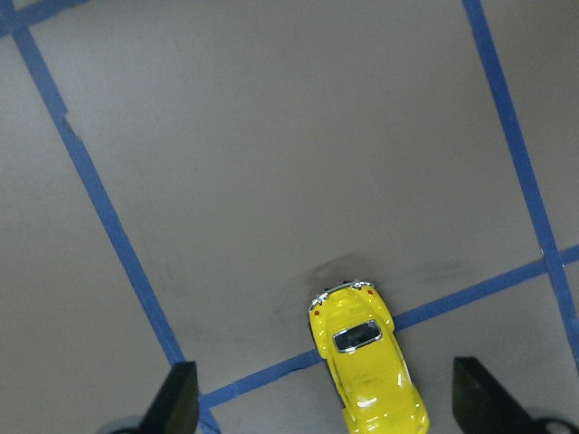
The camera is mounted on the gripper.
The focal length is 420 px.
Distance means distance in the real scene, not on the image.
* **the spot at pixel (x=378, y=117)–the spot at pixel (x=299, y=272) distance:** 10.3 centimetres
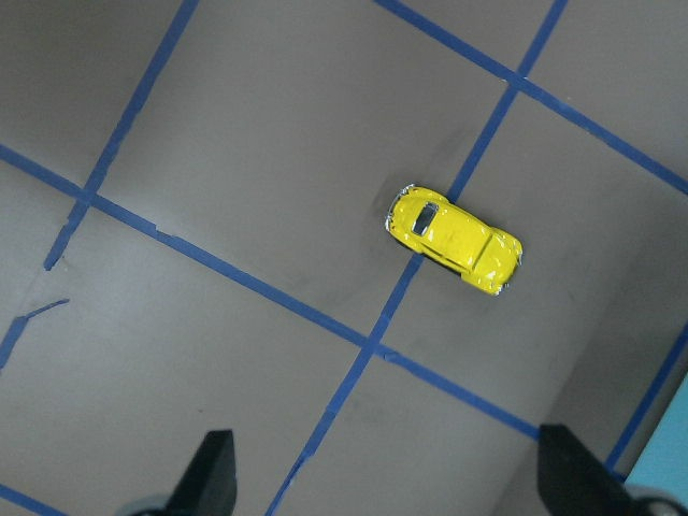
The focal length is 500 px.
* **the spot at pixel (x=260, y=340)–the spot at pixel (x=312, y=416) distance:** 7.6 centimetres
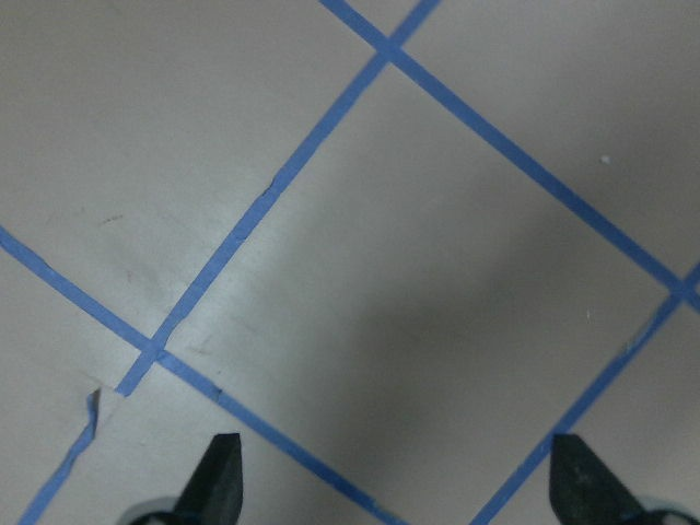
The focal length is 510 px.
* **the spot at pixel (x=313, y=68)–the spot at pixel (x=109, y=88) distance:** 12.5 centimetres
